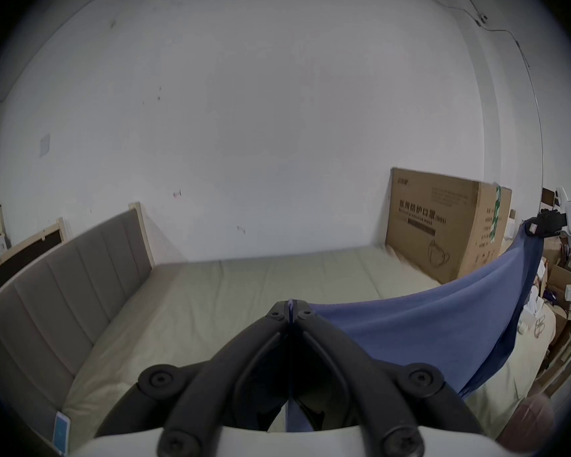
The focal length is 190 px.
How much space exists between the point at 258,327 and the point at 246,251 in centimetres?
99.8

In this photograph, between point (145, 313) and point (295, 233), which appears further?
point (295, 233)

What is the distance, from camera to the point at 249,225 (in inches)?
39.71

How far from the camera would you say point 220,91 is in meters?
0.758

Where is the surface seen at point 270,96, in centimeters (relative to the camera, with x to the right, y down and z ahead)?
(-8.1, -67.3, 80.7)

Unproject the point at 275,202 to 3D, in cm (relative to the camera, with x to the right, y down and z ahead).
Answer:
(-5.5, -13.6, 99.3)

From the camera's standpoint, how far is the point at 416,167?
1040 mm

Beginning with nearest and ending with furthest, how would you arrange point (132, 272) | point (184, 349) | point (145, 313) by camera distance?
point (184, 349) → point (145, 313) → point (132, 272)

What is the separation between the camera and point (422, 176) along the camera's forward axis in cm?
79.2

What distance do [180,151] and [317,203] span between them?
798mm

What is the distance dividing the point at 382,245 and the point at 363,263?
0.983 ft

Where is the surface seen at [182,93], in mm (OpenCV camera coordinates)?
(-543, -705, 723)

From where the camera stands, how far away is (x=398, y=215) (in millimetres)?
1024

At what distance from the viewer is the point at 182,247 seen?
0.987 metres

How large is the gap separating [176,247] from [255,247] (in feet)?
1.543

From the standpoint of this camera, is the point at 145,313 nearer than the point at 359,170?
Yes

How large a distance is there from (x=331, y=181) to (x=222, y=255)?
0.741m

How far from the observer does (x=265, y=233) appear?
103.8cm

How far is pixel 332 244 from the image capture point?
1.122m

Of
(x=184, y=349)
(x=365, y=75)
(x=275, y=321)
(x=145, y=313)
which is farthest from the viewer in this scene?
(x=365, y=75)

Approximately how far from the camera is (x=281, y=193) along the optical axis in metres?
0.981

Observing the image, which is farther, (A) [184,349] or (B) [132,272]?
(B) [132,272]

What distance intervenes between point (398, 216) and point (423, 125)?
2.305 ft
